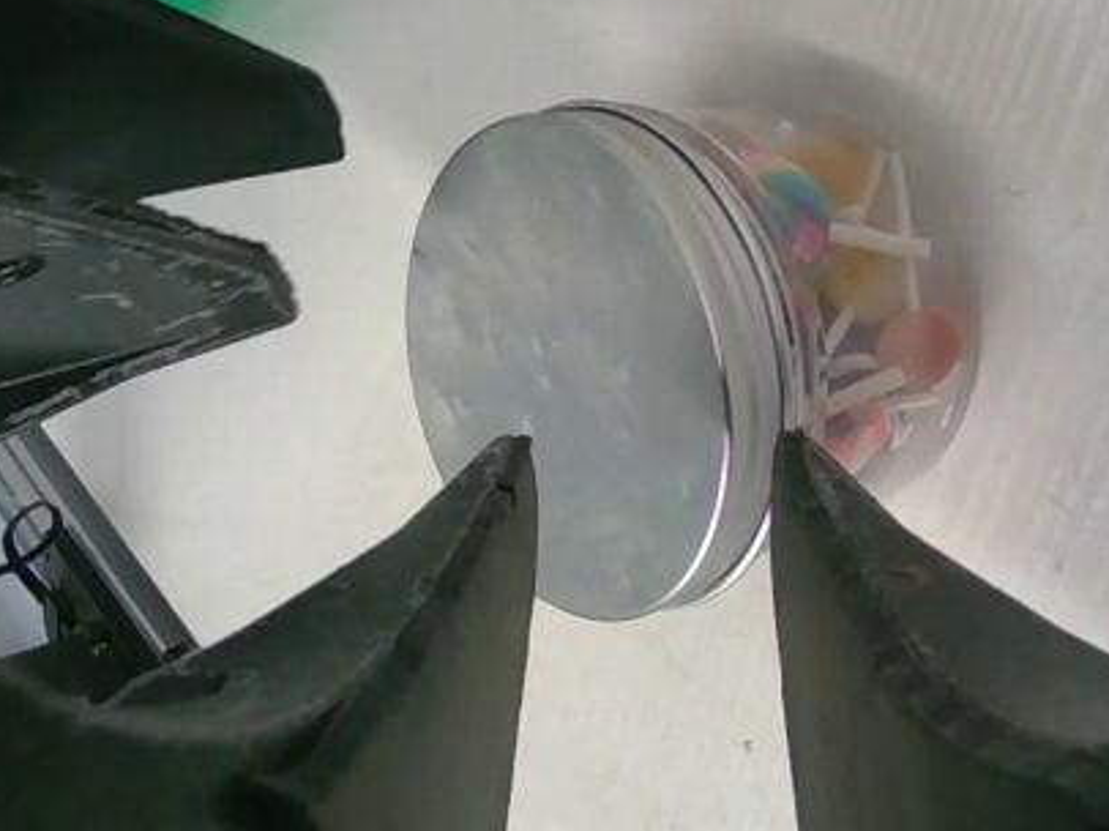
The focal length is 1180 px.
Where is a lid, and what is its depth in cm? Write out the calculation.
Location: (591, 345)
Edge pixels: (595, 107), (595, 616)
Size in the image = 616 − 107 = 509 px
True size ≈ 7.9 cm
Depth = focal length × true size / size in the image = 1180 × 7.9 / 509 = 18.3 cm
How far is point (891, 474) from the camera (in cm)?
20.8
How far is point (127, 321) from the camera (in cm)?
17.5
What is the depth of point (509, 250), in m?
0.189
